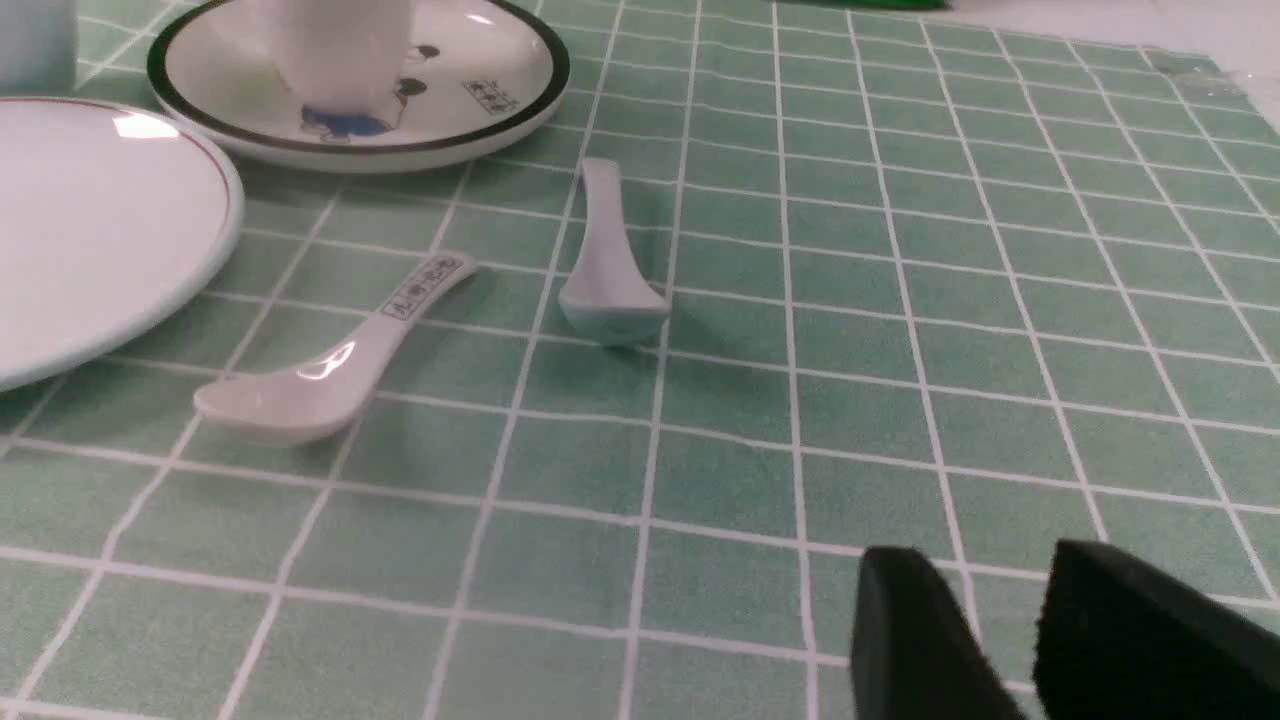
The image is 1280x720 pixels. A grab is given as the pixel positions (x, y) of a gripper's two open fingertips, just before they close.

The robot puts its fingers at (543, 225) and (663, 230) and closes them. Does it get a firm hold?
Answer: Yes

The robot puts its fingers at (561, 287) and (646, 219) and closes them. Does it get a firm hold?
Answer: No

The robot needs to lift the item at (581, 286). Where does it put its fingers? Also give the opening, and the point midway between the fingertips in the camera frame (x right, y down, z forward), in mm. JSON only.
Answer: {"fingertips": [[558, 241], [654, 251]], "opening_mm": 40, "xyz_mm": [-21, -54, 375]}

